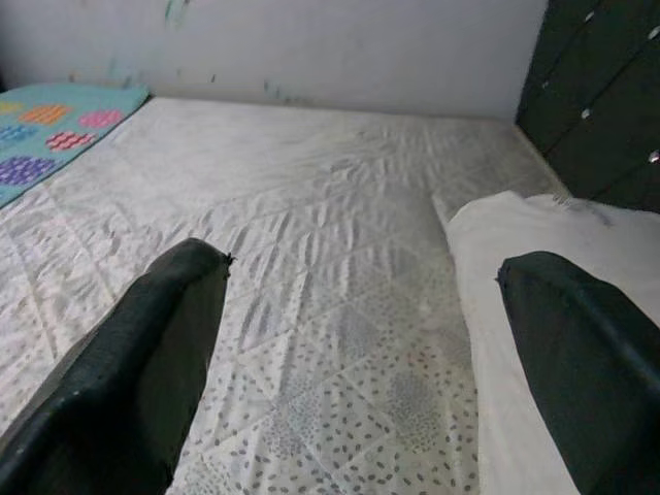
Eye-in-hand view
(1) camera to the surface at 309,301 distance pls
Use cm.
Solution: 66.3 centimeters
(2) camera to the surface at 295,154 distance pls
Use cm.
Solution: 111.0 centimeters
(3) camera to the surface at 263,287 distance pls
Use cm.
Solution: 68.4 centimeters
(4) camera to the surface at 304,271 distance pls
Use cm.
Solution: 72.2 centimeters
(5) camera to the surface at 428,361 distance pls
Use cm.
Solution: 58.6 centimeters
